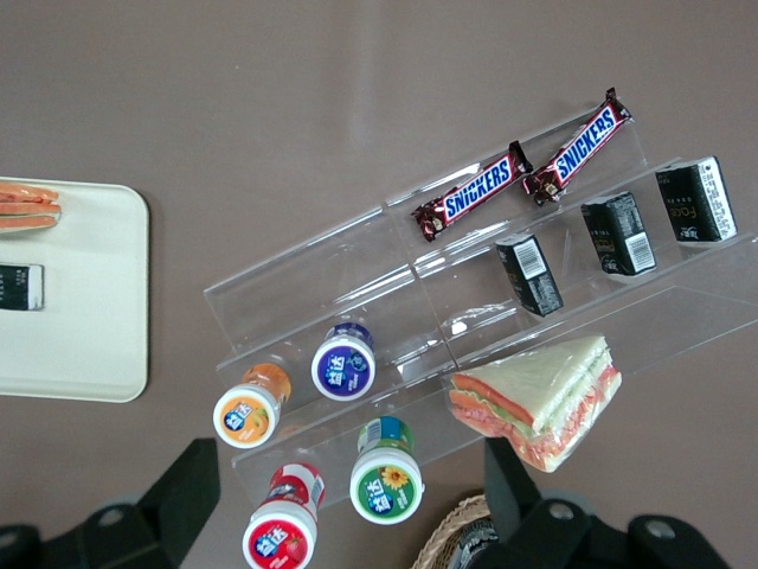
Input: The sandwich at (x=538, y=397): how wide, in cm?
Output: 13.3 centimeters
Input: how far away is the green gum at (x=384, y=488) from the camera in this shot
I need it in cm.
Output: 34.4 centimeters
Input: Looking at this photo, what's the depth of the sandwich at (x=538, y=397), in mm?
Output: 327 millimeters
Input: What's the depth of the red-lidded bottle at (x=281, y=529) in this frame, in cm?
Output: 34.6 centimeters
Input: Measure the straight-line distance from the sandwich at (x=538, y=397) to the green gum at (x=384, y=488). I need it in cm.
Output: 13.4 centimeters
